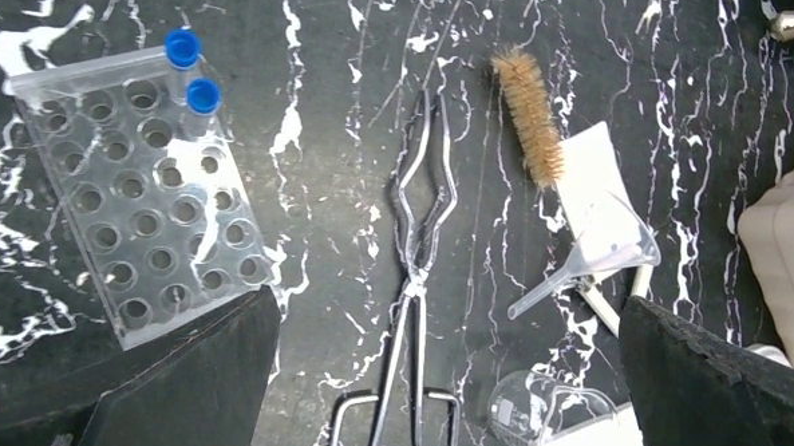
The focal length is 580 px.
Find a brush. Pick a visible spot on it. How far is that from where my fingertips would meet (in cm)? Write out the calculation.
Where the fingertips would meet: pixel (443, 305), depth ≈ 14.9 cm
Brush: pixel (516, 66), depth ≈ 36.7 cm
Forward = object depth - fingertip depth = 36.7 - 14.9 = 21.8 cm
Right of the fingertips ≈ 4.3 cm
Down from the fingertips ≈ -12.5 cm
Straight-line distance = √(forward² + right² + down²) = √(21.8² + 4.3² + (-12.5)²) = 25.5 cm
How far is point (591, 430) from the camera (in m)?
0.414
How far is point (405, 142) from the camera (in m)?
0.358
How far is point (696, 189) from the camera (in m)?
0.470
